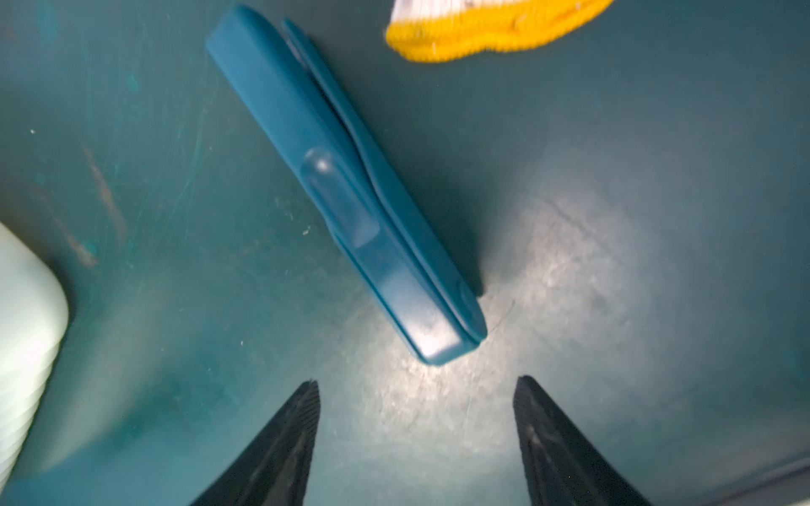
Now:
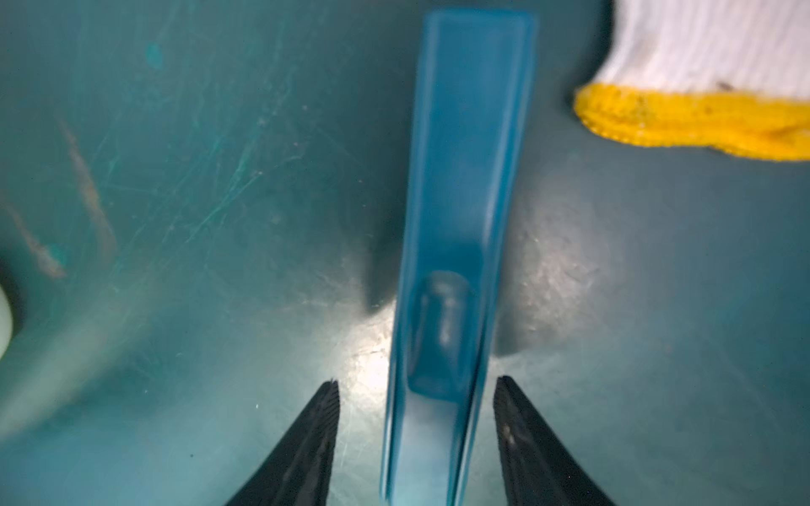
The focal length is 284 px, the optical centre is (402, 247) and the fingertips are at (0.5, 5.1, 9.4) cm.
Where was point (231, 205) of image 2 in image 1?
[196, 178]
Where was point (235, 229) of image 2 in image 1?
[201, 196]
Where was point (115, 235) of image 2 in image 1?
[125, 221]
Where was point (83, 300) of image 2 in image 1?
[110, 280]
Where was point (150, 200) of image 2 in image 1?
[144, 188]
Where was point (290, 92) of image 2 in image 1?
[218, 84]
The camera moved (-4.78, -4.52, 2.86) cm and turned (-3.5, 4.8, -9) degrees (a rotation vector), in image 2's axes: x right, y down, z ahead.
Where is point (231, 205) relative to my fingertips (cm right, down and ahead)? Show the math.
Same point in image 1: (196, 178)
Lens distortion: small
With the camera's turn undone = (196, 178) rotated by (3.5, -4.8, 9) degrees = (169, 118)
Disparity in y = 118 − 205 = -87 px
Pixels from centre = 118 − 247 = -129 px
Depth = (focal length × move down − pixels from centre × move ahead) ÷ disparity = (284 × (-4.52) − (-129) × 2.86) ÷ (-87) = (-1283.68 − (-368.94)) ÷ (-87) = -914.74 ÷ (-87) = 10.5 cm
Right of the camera ≈ -6.3 cm
Down from the camera ≈ -1.4 cm
From the fingertips = (right, down, depth) − fingertips = (-6.3, -1.4, 10.5) − (0.5, 5.1, 9.4) = (-6.8, -6.5, 1.1) cm
Would closing now pinch that exact spot? no
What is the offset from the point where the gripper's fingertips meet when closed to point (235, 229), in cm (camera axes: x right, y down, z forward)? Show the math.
Same point in image 1: (201, 196)
Lens distortion: small
With the camera's turn undone = (201, 196) rotated by (3.5, -4.8, 9) degrees = (172, 138)
Disparity in y = 138 − 229 = -91 px
Pixels from centre = 138 − 247 = -109 px
Depth = (focal length × move down − pixels from centre × move ahead) ÷ disparity = (284 × (-4.52) − (-109) × 2.86) ÷ (-91) = (-1283.68 − (-311.74)) ÷ (-91) = -971.94 ÷ (-91) = 10.7 cm
Right of the camera = (x − centre x) × depth ÷ focal length = (235 − 402) × 10.7 ÷ 284 = -6.3 cm
Down from the camera = (y − centre y) × depth ÷ focal length = (229 − 247) × 10.7 ÷ 284 = -0.7 cm
From the fingertips = (right, down, depth) − fingertips = (-6.3, -0.7, 10.7) − (0.5, 5.1, 9.4) = (-6.8, -5.8, 1.3) cm
Would closing now pinch that exact spot? no
